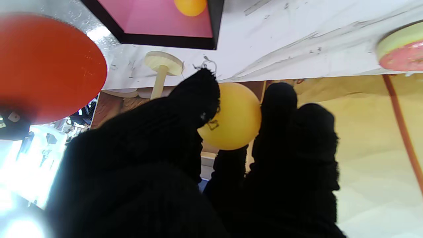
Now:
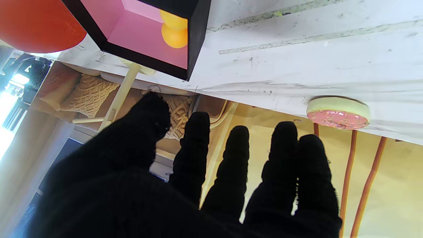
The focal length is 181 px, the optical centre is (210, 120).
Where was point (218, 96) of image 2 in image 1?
[255, 78]
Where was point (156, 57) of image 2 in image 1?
[176, 34]
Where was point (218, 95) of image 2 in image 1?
[255, 77]
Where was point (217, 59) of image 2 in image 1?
[244, 24]
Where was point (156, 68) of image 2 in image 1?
[179, 48]
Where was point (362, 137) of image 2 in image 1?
out of view
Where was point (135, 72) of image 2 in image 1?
[163, 75]
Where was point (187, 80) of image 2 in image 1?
[215, 49]
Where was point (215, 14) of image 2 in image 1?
out of view
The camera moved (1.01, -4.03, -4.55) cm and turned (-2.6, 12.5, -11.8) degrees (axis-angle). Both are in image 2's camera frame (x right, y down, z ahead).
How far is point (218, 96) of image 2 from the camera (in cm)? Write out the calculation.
In image 1: (255, 78)
Lens distortion: small
With the camera's turn undone = (255, 78) rotated by (2.6, -12.5, 11.8) degrees = (223, 77)
Shift in y = 77 - 96 = -19 px
Pixels from centre = 77 - 120 = -43 px
Depth = (focal length * move down - pixels from centre * move ahead) / shift = (181 * (-4.03) - (-43) * (-4.55)) / (-19) = (-729.43 - 195.65) / (-19) = -925.08 / (-19) = 48.7 cm
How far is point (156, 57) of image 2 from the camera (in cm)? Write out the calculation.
In image 1: (176, 34)
Lens distortion: small
With the camera's turn undone = (176, 34) rotated by (2.6, -12.5, 11.8) degrees = (153, 9)
Shift in y = 9 - 57 = -48 px
Pixels from centre = 9 - 120 = -111 px
Depth = (focal length * move down - pixels from centre * move ahead) / shift = (181 * (-4.03) - (-111) * (-4.55)) / (-48) = (-729.43 - 505.05) / (-48) = -1234.48 / (-48) = 25.7 cm
